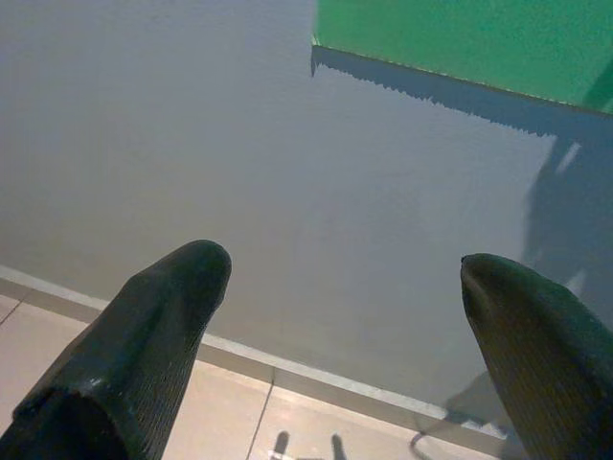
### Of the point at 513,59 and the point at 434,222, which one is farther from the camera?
point at 434,222

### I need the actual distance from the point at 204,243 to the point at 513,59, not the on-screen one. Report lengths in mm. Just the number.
228

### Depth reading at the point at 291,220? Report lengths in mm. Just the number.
420

